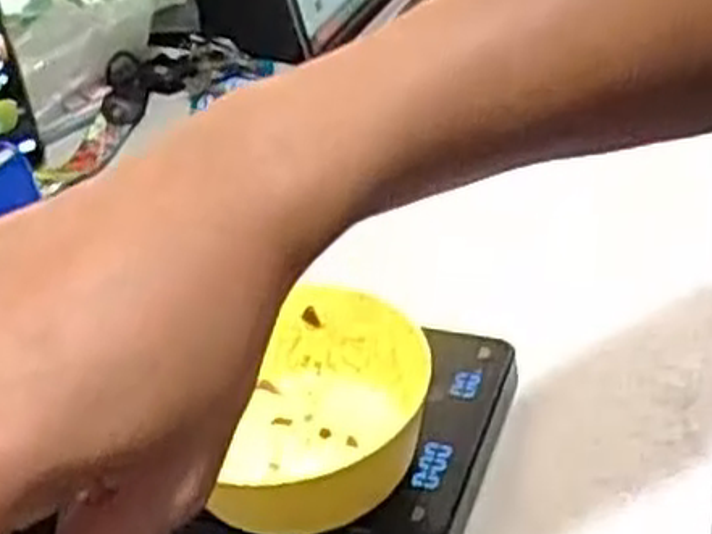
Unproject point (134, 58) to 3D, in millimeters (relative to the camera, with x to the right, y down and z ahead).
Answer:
(-164, -155, 827)

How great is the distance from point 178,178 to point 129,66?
0.602 m

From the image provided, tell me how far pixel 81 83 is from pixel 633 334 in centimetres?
44.8

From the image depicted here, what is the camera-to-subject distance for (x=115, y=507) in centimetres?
26.5

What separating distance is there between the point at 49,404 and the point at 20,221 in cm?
5.3

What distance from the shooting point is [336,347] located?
1.700ft

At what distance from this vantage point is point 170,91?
2.726 feet

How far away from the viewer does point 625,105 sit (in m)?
0.322

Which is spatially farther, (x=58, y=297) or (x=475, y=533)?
(x=475, y=533)

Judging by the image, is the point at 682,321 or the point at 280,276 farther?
the point at 682,321

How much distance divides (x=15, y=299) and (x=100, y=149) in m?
0.532

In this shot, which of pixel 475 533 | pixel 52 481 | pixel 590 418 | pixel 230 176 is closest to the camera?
pixel 52 481

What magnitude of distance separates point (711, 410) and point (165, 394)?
1.103 ft

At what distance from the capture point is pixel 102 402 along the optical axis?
23.4 centimetres

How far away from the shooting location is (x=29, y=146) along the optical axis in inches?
29.37

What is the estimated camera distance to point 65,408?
9.09 inches

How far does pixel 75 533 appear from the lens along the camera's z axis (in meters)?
0.265

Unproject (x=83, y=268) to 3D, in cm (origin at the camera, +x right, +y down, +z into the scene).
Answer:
(-6.0, 0.0, 24.6)

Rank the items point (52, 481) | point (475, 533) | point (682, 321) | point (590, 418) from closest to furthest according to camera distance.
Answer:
point (52, 481) < point (475, 533) < point (590, 418) < point (682, 321)

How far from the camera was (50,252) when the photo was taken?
0.824ft

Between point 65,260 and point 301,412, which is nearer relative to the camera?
point 65,260

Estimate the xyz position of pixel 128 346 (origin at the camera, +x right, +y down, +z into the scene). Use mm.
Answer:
(-48, 17, 239)

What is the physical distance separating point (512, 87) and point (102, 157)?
505 millimetres
